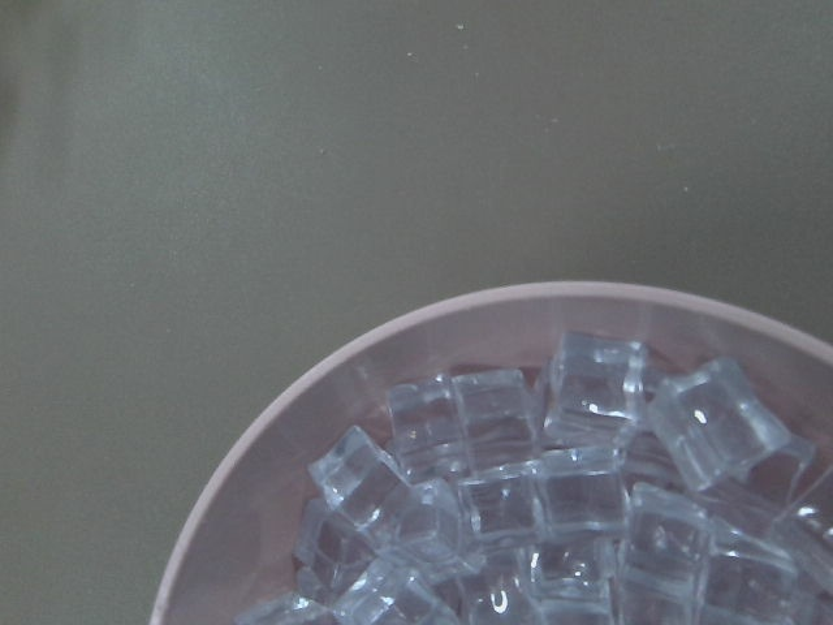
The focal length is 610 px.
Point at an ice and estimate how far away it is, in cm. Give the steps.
Pixel: (710, 419)
Endpoints: (687, 376), (745, 469)
Size in the image = √((745 - 687)² + (469 - 376)²) = 110 px
Actual size ≈ 2.5 cm
Distance = focal length × actual size / size in the image = 610 × 2.5 / 110 = 13.9 cm
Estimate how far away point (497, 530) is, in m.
0.167
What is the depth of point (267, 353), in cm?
26.2
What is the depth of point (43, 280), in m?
0.300
